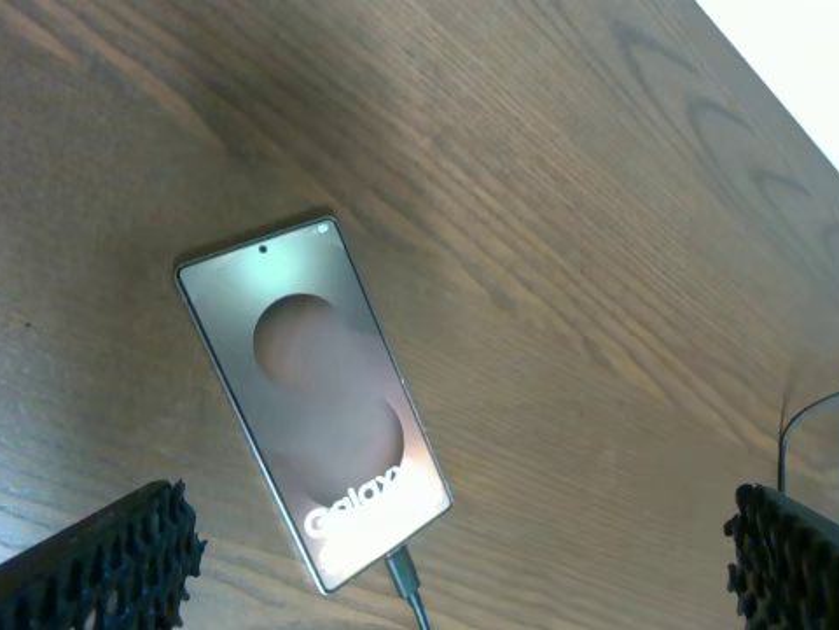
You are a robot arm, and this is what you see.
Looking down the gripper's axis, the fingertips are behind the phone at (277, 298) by 164 mm.
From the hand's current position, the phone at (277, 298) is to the left.
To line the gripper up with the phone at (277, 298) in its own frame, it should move 89 mm to the left and 34 mm down.
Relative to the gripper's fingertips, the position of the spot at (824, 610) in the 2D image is lower.
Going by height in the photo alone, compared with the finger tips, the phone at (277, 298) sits higher.
